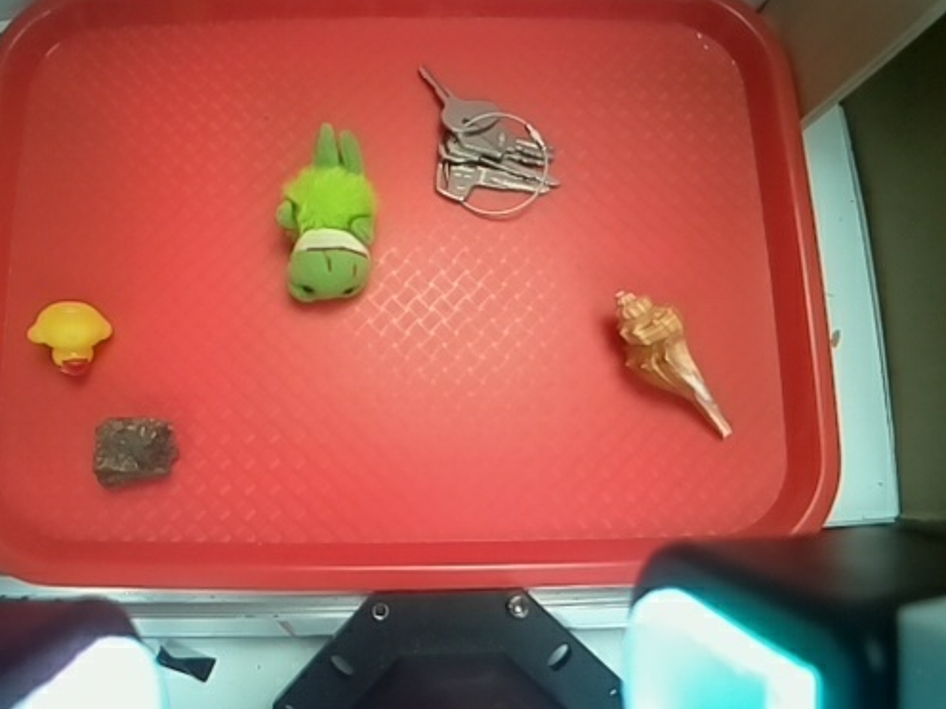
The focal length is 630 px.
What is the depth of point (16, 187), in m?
0.297
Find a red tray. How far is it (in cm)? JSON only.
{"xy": [393, 526], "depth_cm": 28.0}
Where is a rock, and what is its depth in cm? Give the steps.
Position in the image: (134, 452)
Opposite edges: (94, 452), (178, 452)
Apparent size = 178 - 94 = 84 px
True size: about 3.4 cm
Depth = focal length * true size / apparent size = 630 * 3.4 / 84 = 25.5 cm
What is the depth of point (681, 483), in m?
0.282
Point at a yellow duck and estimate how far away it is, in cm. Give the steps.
Position in the image: (69, 334)
Opposite edges: (43, 311), (95, 353)
Apparent size = sqrt((95 - 43)^2 + (353 - 311)^2) = 67 px
True size: about 2.8 cm
Depth = focal length * true size / apparent size = 630 * 2.8 / 67 = 26.3 cm
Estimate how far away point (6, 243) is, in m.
0.292
